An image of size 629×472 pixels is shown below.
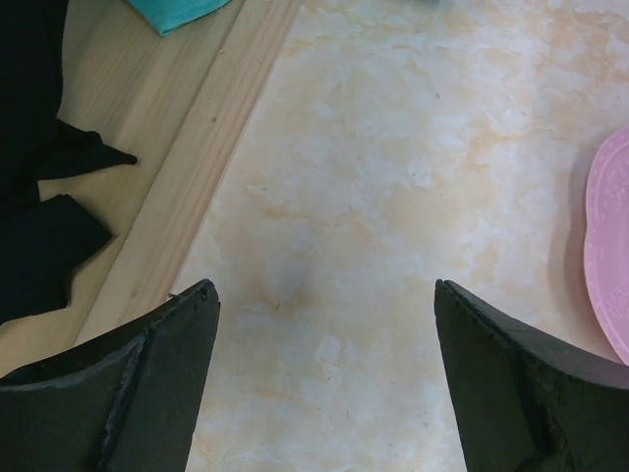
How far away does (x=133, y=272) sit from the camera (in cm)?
21.2

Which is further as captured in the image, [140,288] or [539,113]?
[539,113]

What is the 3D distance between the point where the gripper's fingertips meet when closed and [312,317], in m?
0.11

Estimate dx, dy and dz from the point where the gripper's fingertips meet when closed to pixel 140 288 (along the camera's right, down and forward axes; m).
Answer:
(-0.092, 0.007, 0.067)

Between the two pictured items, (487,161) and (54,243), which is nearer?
(54,243)

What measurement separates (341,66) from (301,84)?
0.03m

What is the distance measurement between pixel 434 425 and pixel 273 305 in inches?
4.58

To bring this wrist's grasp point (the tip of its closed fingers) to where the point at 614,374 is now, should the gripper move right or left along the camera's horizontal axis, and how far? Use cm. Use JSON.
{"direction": "right", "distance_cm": 4.7}

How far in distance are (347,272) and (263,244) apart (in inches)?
2.20

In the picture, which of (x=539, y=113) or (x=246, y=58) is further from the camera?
(x=539, y=113)

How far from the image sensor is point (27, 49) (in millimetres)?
183

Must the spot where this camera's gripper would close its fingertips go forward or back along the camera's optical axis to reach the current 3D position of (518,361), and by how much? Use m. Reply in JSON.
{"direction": "back", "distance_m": 0.065}

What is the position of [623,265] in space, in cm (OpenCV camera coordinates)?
(19.9, 1.9, 26.6)

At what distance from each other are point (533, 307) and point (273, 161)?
0.629 ft

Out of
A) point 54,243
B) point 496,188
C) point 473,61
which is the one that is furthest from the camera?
point 473,61

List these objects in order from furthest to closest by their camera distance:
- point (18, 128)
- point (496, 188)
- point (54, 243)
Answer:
point (496, 188)
point (54, 243)
point (18, 128)

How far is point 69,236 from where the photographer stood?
25.0cm

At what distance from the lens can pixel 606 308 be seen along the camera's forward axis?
0.25 meters

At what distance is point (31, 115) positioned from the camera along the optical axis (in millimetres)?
203

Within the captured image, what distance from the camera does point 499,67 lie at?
31.6 centimetres

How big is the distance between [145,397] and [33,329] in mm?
200

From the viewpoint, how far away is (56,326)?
0.25 m

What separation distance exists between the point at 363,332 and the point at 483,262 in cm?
9.0

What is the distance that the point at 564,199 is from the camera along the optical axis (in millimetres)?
283

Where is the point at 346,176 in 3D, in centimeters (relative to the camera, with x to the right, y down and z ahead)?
(2.2, -4.0, 28.6)

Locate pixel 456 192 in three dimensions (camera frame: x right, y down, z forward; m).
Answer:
(0.096, -0.030, 0.284)

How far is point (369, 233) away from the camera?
274 millimetres
